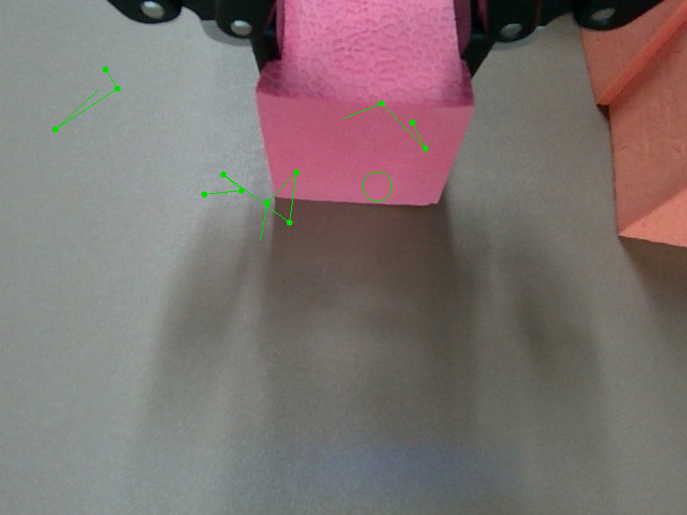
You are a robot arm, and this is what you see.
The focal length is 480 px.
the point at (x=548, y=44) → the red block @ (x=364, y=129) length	134 mm.
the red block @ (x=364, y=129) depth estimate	131 mm.
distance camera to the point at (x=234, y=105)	188 mm.
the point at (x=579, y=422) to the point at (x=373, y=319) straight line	73 mm.
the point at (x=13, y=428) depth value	142 mm.
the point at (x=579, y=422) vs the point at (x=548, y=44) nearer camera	The point at (x=579, y=422).
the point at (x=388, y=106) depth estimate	122 mm.
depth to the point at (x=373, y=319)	163 mm.
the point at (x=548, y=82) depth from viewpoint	206 mm.
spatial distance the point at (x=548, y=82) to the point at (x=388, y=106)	120 mm.
